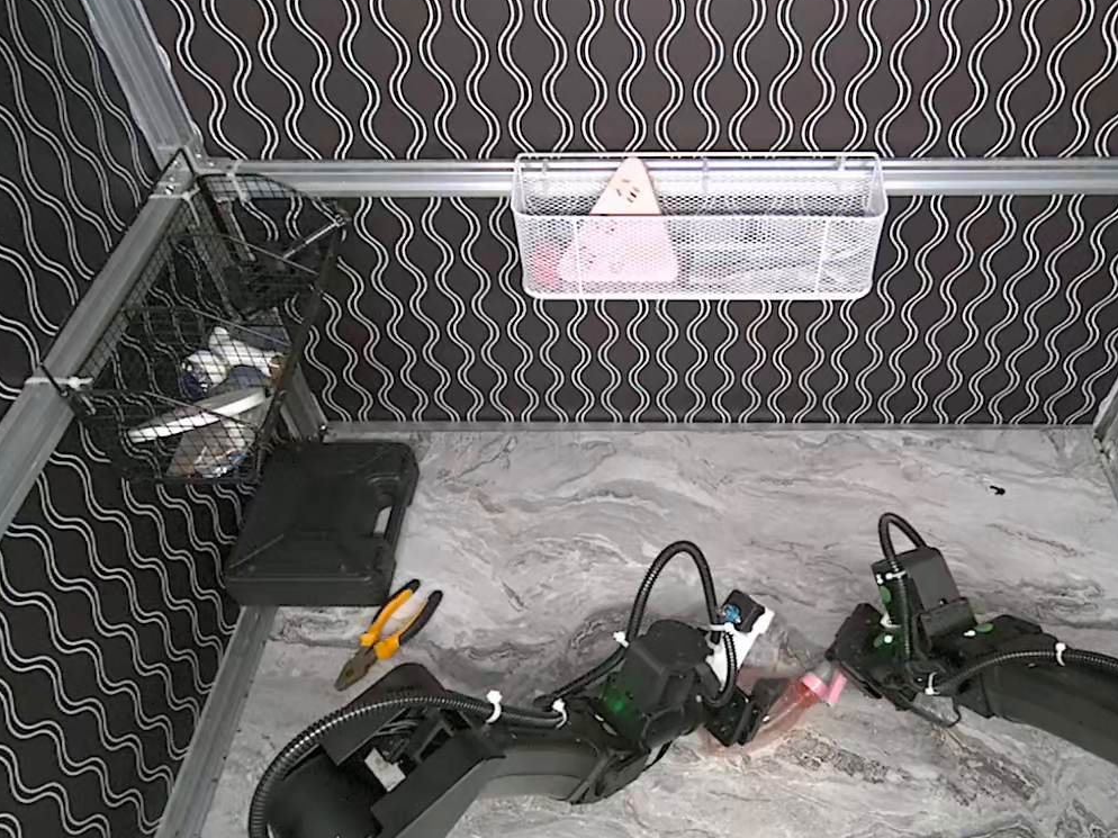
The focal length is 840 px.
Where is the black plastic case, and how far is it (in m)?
(324, 520), 1.058 m
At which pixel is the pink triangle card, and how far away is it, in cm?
(621, 236), 91.6 cm
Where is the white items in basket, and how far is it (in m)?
(228, 379), 0.881 m
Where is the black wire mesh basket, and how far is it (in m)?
(186, 377), 0.859 m
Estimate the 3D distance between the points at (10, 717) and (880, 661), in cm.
75.9
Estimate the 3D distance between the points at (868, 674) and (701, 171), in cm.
57.2
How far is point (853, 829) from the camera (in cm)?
87.3
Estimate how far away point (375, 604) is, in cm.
102.2
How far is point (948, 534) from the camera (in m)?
1.106
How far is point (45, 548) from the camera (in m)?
0.739
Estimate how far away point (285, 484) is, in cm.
109.2
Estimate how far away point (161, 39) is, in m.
0.857
